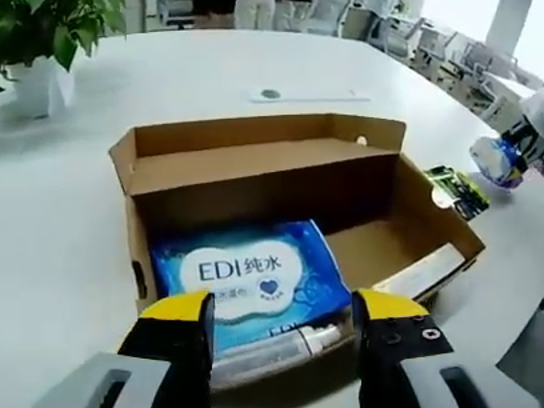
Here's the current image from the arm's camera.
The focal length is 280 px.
### Work out how far the surface at column 336, row 387 is from the camera's viewpoint. Tell me briefly.
I'd say 20.6 centimeters.

### What depth would a depth sensor at the camera report for the surface at column 376, row 42? Tell me briefly.
Approximately 307.9 centimeters.

### depth from camera for the surface at column 187, row 110
Tell me briefly.
About 47.2 centimeters from the camera.

### Which of these two is further from the camera: the surface at column 294, row 211, the surface at column 224, row 86? Tell me briefly.
The more distant is the surface at column 224, row 86.

